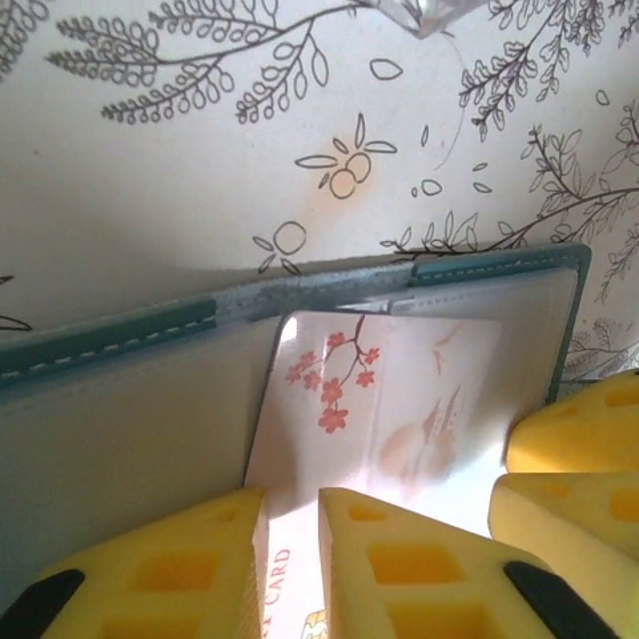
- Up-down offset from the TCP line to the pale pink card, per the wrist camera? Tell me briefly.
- Nudge it 1.4 cm up.
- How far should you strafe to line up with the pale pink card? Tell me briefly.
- Looks like 1.4 cm right.
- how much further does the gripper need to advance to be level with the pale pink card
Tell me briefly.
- 1.3 cm forward.
